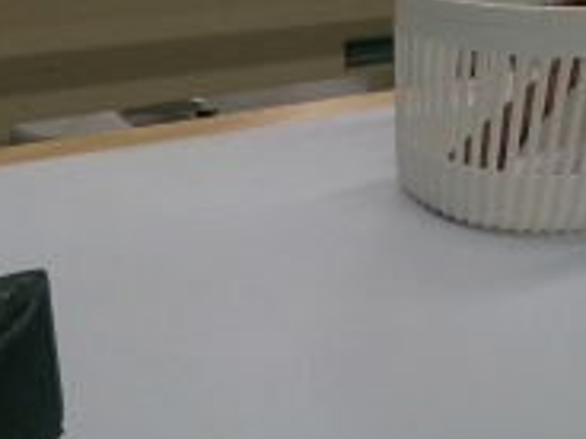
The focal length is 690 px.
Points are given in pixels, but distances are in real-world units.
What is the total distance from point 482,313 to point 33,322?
0.682 feet

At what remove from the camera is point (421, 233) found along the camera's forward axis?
1.052 ft

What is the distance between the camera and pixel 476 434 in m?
0.205

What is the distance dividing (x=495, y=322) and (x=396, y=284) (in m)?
0.044

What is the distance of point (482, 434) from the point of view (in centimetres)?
20.5

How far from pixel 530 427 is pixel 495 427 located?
11mm

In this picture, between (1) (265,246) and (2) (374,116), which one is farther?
(2) (374,116)

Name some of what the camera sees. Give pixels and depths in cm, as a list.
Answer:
- basket [565,112]: 28.6 cm

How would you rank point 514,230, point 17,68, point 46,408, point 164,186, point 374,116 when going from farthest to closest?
point 17,68 > point 374,116 > point 164,186 > point 514,230 > point 46,408

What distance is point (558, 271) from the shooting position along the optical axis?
28.6 cm

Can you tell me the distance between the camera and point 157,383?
23.2 centimetres

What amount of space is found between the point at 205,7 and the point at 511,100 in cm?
125.1

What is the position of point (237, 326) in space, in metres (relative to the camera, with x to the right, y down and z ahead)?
(-0.021, 0.041, 0.260)

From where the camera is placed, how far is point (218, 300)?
0.910ft

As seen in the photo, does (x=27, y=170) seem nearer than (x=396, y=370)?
No

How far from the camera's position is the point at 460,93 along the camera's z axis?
30.1 cm

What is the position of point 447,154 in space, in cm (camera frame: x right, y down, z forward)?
(7.0, -2.9, 31.5)

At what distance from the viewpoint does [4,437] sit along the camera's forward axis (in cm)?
7.5
